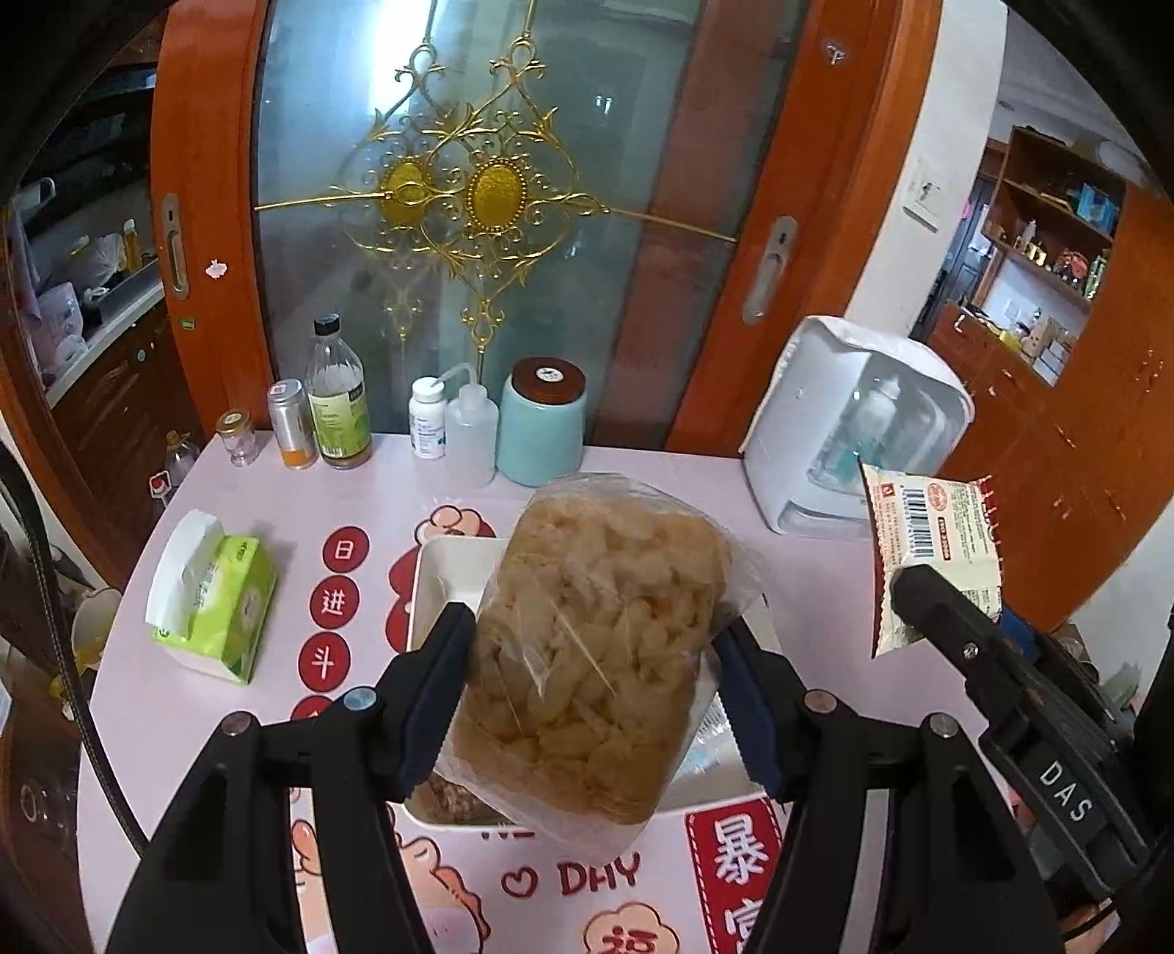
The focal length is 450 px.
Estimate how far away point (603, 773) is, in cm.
9.5
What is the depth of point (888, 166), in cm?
36.1
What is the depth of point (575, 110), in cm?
35.5
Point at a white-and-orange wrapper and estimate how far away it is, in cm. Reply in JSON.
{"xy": [931, 521], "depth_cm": 13.0}
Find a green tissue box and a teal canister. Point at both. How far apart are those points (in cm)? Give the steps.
Green tissue box: pixel (221, 637), depth ≈ 28.4 cm
Teal canister: pixel (544, 395), depth ≈ 49.2 cm
Gap across the image ≈ 35.7 cm
Depth gap = 49.2 − 28.4 = 20.8 cm
Distance = √(gap across the image² + depth gap²) = √(35.7² + 20.8²) = 41.3 cm
